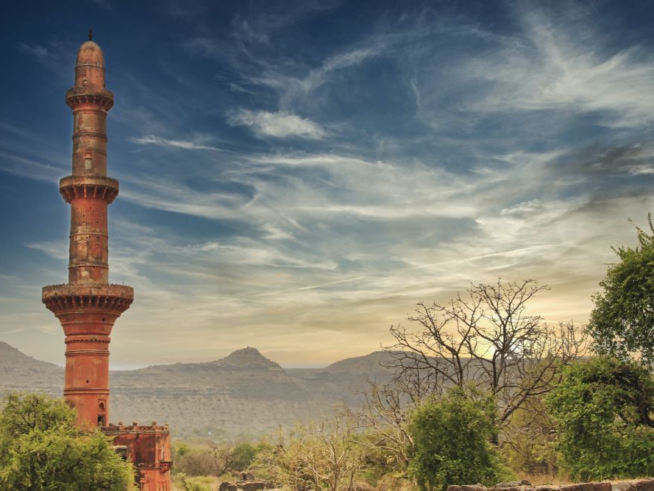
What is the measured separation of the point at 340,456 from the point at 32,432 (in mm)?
13399

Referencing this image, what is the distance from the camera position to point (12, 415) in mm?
35103

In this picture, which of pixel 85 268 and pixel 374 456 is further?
pixel 85 268

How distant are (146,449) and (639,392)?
90.8 ft

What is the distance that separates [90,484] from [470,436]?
16.3 metres

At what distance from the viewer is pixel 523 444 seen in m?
39.5

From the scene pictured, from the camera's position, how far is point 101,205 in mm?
45468

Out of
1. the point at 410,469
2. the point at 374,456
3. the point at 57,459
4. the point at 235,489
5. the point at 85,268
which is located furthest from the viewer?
the point at 235,489

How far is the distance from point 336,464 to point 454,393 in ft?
29.1

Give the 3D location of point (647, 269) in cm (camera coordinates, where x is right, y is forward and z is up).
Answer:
(1009, 2412, -74)

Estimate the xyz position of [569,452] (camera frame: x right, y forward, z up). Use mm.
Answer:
(7752, 24370, -6604)

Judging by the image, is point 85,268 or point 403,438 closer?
point 403,438

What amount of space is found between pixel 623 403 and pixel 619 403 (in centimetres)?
13

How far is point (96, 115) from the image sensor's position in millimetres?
46489

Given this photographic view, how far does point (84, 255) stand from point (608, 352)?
99.5ft

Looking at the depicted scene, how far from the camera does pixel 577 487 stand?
1457 cm

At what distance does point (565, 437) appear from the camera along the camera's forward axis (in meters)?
24.4

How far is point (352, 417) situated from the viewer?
3909 cm

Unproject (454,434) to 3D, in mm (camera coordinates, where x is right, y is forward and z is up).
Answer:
(4315, 25805, -6414)

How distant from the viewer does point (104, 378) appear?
43.6 meters

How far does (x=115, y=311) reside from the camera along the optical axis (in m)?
44.1

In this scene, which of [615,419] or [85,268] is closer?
[615,419]

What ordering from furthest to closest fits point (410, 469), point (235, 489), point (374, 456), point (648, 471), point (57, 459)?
point (235, 489) → point (374, 456) → point (57, 459) → point (410, 469) → point (648, 471)
